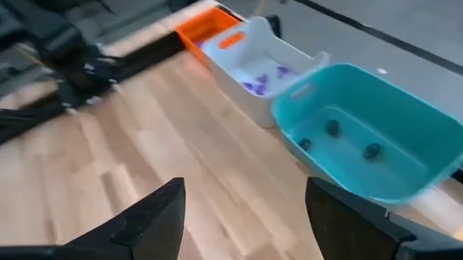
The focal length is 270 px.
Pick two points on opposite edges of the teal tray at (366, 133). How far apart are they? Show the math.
Real span ≈ 20.9 cm
Edge pixels: (286, 90), (445, 178)
Apparent span = √((445 − 286)² + (178 − 90)²) = 182 px
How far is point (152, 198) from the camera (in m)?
0.082
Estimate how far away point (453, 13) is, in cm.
183.4
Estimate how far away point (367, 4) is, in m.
2.099
